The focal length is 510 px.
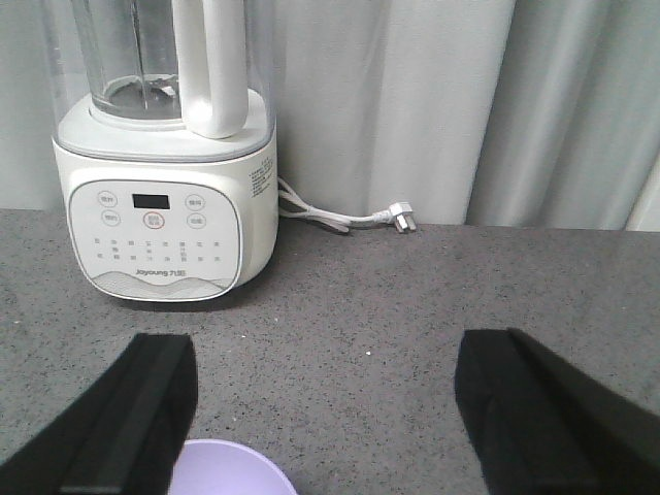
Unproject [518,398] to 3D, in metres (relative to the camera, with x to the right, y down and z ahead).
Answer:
(0.031, 0.028, 0.086)

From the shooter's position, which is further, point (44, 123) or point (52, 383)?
point (44, 123)

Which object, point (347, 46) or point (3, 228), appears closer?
point (347, 46)

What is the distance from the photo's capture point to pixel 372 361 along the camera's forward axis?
1.569ft

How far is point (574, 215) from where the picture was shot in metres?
0.718

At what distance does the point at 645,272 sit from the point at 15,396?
67.7 centimetres

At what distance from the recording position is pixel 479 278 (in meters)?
0.593

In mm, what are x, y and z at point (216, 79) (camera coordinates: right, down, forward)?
(-94, -125, 419)

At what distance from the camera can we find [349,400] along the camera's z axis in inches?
17.34

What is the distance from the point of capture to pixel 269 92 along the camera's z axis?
1.667ft

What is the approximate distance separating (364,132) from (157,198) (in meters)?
0.284

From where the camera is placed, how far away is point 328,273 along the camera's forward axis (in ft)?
1.908

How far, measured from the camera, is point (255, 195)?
475mm

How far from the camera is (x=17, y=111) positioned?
59.5 cm

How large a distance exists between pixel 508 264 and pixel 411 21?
0.305m

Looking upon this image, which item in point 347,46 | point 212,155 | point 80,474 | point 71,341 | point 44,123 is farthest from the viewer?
point 44,123

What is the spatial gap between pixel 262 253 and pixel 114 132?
0.177 meters

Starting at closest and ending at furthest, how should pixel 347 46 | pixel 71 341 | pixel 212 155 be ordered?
1. pixel 212 155
2. pixel 71 341
3. pixel 347 46

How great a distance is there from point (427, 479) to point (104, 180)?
350 mm

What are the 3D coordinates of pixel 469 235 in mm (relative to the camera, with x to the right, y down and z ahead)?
(182, 5, 667)

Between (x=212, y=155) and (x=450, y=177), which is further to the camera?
(x=450, y=177)

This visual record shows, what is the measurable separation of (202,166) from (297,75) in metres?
0.202

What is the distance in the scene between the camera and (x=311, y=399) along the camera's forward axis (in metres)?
0.439
